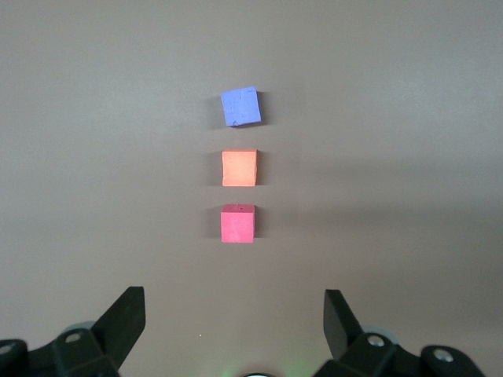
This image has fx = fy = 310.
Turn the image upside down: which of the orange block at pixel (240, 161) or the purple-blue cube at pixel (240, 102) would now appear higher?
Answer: the orange block
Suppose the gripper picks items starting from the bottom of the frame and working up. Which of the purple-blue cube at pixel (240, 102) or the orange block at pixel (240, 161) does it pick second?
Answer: the purple-blue cube
